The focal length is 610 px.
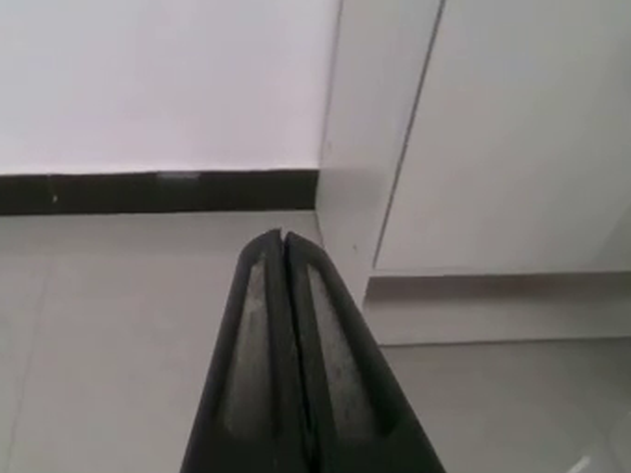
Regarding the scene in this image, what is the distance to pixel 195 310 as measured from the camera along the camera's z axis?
67.8cm

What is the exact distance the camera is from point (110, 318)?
652mm

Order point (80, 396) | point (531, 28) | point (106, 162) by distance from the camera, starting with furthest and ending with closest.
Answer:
point (106, 162) > point (80, 396) > point (531, 28)

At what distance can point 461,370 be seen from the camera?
0.67 meters

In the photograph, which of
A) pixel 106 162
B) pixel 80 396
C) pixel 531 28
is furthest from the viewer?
pixel 106 162

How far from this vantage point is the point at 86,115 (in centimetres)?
67.8

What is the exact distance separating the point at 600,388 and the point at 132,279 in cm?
53.3

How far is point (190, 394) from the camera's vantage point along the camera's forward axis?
0.60 metres

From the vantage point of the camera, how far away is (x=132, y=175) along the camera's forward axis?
28.95 inches

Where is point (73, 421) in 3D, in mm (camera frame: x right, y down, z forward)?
(-239, 183, 561)

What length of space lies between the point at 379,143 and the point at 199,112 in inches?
10.19

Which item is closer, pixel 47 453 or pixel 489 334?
pixel 47 453

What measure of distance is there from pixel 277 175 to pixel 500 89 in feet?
1.16

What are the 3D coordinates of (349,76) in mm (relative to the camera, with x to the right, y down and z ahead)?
(31, -157, 620)

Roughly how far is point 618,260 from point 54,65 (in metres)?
0.62

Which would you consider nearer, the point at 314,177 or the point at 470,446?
the point at 470,446

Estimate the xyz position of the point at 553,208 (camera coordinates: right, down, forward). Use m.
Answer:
(0.208, -0.023, 0.571)

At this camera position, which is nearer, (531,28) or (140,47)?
(531,28)

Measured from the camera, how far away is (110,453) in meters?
0.54

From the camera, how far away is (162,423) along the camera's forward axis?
1.882 ft

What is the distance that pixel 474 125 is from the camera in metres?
0.49

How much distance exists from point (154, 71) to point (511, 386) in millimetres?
515

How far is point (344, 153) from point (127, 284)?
0.29 m
